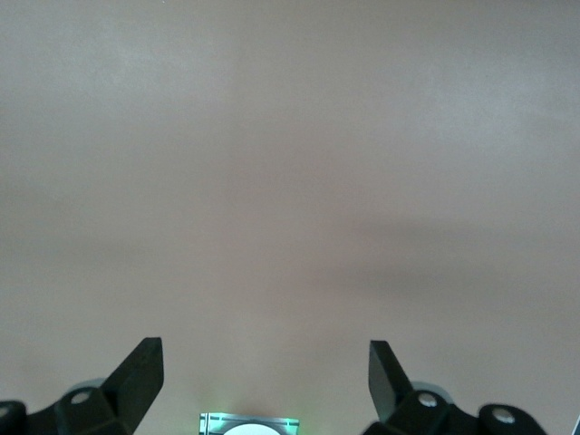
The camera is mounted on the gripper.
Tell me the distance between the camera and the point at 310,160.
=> Around 56.6 cm
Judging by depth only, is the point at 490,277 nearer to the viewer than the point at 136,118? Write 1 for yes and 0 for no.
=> 0
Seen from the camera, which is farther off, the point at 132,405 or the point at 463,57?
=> The point at 463,57
